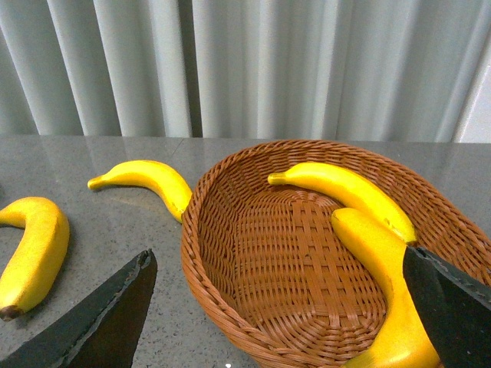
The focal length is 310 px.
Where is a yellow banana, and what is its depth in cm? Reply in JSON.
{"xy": [340, 183], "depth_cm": 37.7}
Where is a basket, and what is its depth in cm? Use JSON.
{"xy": [270, 272], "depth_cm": 29.2}
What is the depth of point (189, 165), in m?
0.519
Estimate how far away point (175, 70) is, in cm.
58.2
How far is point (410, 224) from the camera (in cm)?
30.1
